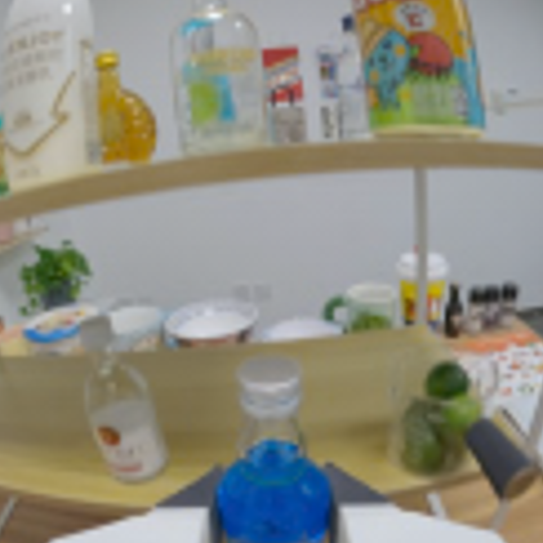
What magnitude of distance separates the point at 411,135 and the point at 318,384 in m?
0.200

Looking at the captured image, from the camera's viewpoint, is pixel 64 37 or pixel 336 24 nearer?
pixel 64 37

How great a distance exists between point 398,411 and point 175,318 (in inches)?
19.91

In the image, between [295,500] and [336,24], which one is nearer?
[295,500]

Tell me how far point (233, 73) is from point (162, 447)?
19.6 cm

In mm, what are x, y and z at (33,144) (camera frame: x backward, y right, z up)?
(-146, -108, 59)

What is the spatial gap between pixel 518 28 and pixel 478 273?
163.8 centimetres

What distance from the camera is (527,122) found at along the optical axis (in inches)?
72.70

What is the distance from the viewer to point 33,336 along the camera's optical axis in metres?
0.556

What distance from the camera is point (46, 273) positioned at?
1.279m

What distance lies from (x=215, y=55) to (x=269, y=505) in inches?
6.09

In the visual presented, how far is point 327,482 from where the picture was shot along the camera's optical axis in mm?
104

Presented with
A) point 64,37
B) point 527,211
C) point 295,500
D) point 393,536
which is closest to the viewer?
point 393,536

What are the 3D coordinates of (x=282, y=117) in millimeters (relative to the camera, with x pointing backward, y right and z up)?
(-1834, 58, 766)

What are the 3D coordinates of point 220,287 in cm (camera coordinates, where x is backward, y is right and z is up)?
(-208.7, -27.6, -8.4)

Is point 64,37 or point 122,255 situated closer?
point 64,37

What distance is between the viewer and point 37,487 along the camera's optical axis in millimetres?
181

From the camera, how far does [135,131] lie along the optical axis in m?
0.240

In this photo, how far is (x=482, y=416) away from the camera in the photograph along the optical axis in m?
0.160

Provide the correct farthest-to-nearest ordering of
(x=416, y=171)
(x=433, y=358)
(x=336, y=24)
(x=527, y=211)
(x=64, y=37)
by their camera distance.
(x=527, y=211), (x=336, y=24), (x=416, y=171), (x=433, y=358), (x=64, y=37)

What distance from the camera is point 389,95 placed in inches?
5.60

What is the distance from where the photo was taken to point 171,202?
6.393ft

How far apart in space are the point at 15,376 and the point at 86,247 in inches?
73.37
